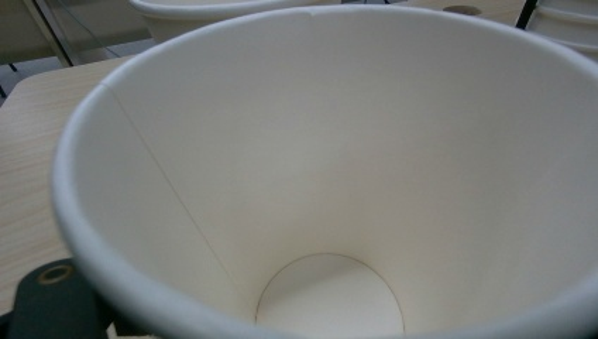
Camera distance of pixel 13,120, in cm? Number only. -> 26.5
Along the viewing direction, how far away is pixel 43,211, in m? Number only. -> 0.183
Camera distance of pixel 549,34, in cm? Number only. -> 20.8
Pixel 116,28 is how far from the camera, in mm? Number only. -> 1297
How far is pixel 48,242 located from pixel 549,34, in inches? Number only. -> 13.3
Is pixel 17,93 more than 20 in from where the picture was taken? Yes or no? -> No.
